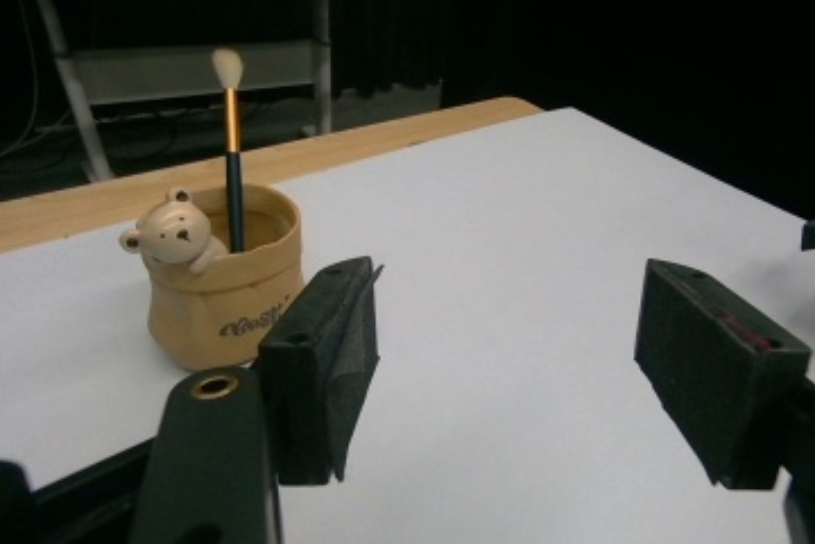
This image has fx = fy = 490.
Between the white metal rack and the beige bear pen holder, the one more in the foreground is the beige bear pen holder.
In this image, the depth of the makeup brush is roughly 0.265m.
